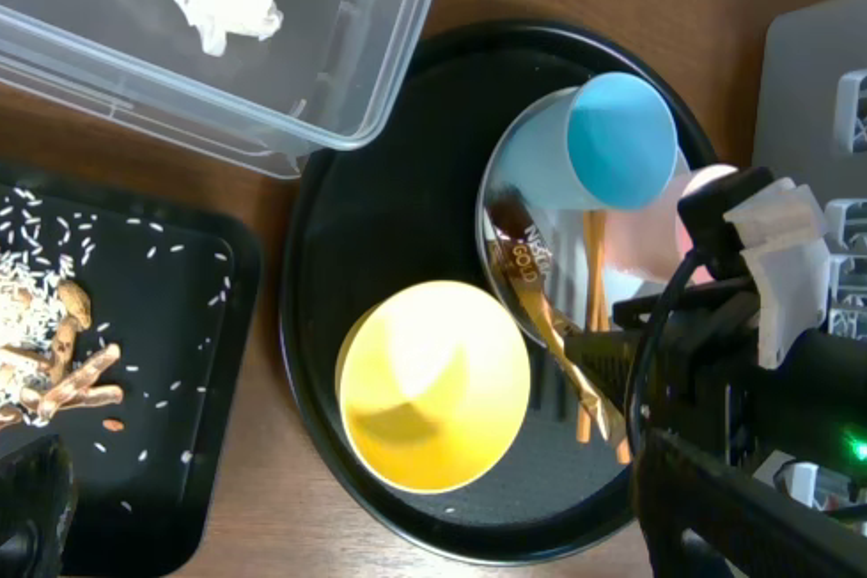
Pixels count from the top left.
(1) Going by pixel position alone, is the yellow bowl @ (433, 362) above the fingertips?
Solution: Yes
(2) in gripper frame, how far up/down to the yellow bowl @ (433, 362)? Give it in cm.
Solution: 15.0 cm down
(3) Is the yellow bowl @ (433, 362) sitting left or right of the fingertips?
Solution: Right
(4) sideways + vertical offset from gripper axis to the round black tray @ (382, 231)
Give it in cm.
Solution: 1.6 cm to the right; 7.2 cm down
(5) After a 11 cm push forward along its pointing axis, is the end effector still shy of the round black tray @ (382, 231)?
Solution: Yes
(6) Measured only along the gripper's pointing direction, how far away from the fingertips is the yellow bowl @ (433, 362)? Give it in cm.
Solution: 23.3 cm
